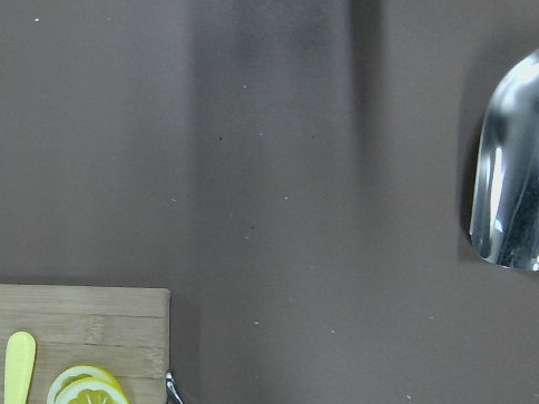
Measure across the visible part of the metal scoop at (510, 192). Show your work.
True span ≈ 13.1 cm
Edge pixels: (510, 70), (510, 267)
Span in pixels = 267 - 70 = 197 px
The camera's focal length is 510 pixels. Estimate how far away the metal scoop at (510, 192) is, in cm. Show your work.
Distance = focal length * true span / span in pixels = 510 * 13.1 / 197 = 33.9 cm
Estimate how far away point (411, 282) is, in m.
0.37
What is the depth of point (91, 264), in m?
0.41
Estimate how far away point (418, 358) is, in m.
0.37
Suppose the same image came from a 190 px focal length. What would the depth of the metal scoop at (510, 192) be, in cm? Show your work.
Distance = focal length * true span / span in pixels = 190 * 13.1 / 197 = 12.6 cm
